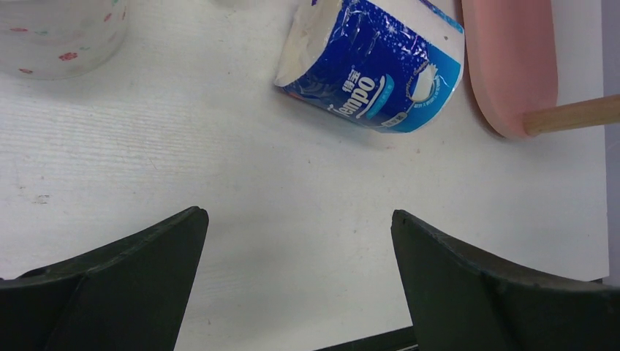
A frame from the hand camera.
From the viewpoint of this photo, pixel (507, 173) is 17.1 inches away.
The 3D distance between pixel (111, 102) and pixel (183, 63) comes to 2.3 inches.
From the viewpoint of this photo, pixel (112, 89) is 8.7 inches away.
The distance of pixel (54, 125) from pixel (112, 89) is about 1.7 inches.
The estimated depth of pixel (54, 125) from the camera is 8.1 inches.
